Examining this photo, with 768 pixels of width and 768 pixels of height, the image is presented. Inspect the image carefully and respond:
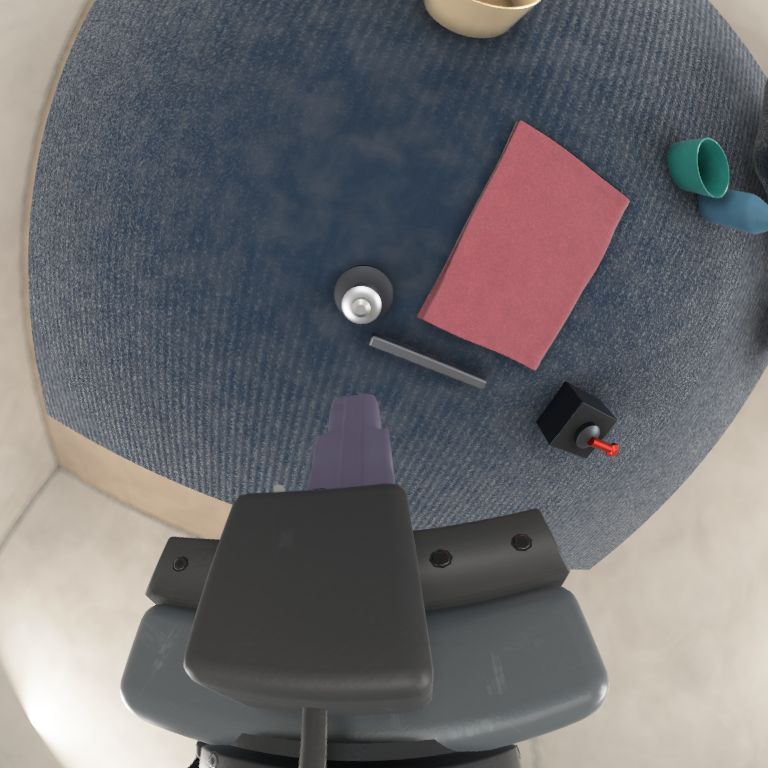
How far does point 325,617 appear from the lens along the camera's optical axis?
33 mm

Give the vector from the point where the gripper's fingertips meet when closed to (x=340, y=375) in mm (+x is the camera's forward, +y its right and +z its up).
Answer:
(331, -52, 30)

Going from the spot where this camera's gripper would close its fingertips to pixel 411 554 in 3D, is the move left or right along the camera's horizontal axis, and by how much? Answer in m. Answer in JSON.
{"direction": "right", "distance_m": 0.016}

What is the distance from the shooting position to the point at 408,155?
0.34 meters

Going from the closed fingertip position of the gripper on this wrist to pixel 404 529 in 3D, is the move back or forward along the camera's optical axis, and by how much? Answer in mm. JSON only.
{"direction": "back", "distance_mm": 111}

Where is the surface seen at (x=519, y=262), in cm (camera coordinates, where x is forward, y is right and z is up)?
(39.4, 17.7, 15.9)

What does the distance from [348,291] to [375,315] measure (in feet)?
0.14

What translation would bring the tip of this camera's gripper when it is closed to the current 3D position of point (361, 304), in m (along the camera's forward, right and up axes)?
(0.203, -0.012, 0.105)

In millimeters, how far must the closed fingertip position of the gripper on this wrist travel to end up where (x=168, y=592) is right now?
113

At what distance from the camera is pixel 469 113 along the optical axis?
0.997 feet

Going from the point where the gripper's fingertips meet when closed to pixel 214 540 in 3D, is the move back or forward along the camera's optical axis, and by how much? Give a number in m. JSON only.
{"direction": "back", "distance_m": 0.088}

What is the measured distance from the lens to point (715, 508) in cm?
113.1

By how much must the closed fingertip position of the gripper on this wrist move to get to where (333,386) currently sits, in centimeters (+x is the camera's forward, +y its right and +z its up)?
(34.1, -6.4, 1.3)

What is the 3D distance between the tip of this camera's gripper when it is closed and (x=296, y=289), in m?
0.32

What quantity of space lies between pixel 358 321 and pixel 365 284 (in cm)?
4.4

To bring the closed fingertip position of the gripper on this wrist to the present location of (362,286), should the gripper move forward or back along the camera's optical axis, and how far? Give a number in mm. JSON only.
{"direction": "forward", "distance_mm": 209}

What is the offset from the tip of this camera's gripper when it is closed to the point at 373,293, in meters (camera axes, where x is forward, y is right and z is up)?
(0.212, 0.000, 0.119)

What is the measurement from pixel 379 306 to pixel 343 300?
1.65 inches

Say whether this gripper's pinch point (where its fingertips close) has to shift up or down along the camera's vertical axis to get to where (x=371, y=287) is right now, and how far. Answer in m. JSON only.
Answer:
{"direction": "up", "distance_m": 0.128}

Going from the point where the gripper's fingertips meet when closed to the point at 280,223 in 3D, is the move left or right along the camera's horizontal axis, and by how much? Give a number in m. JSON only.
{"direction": "left", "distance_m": 0.119}
